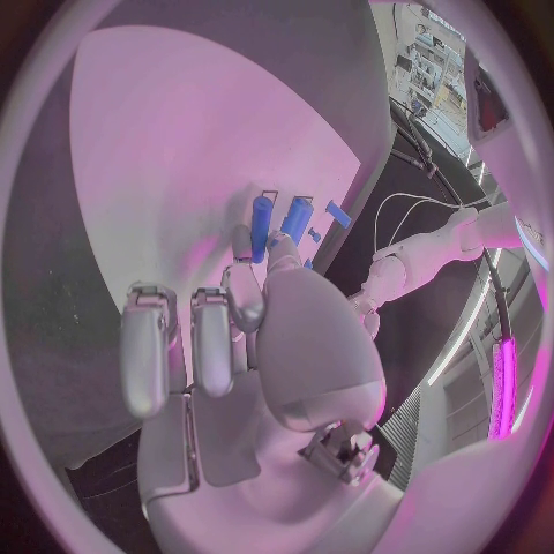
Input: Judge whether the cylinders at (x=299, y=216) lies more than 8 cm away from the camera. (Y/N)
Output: Y
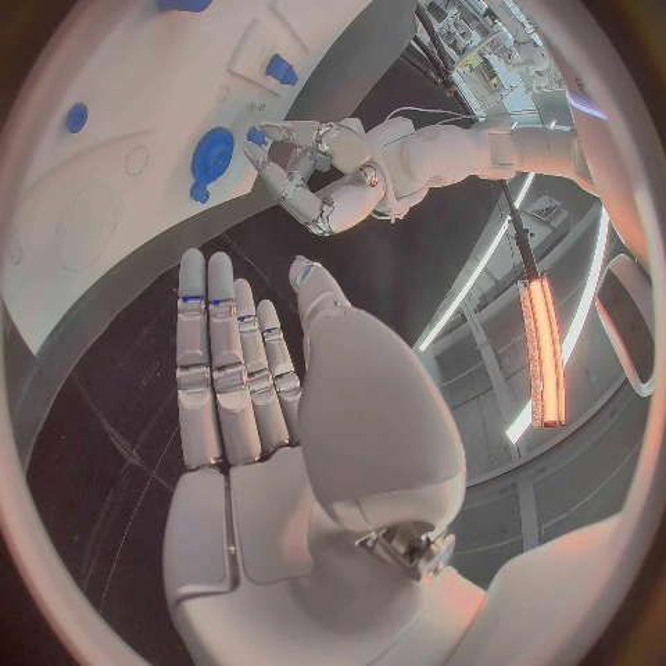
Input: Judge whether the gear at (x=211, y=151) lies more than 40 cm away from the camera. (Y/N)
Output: N
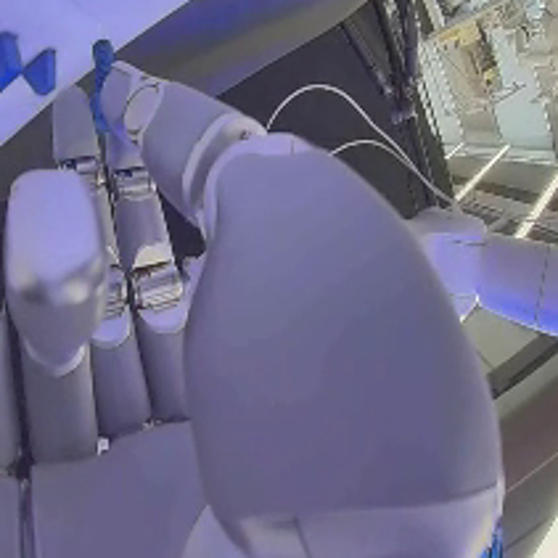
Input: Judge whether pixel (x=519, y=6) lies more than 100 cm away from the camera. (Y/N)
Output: Y
